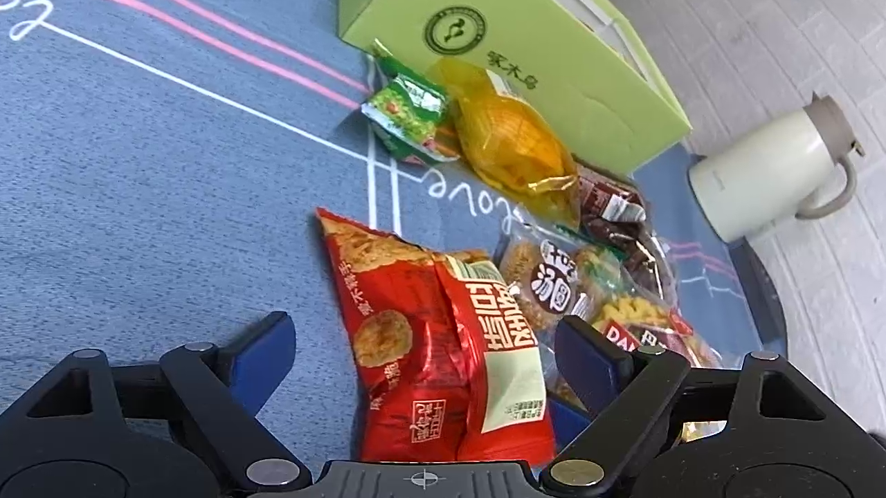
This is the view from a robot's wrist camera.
Input: The white jug would fall on which page of a book spread, left or right, if the image is printed mirrored?
A) left
B) right
Output: A)
Input: Were both items moved onto the same ray from the camera without changing their distances, which would be the occluder, the white jug or the yellow snack packet at <510, 146>?
A) the white jug
B) the yellow snack packet
Output: B)
Input: In this photo, which edge of the yellow snack packet at <510, 146> faces toward the white jug: right or left?
A) right
B) left
Output: A)
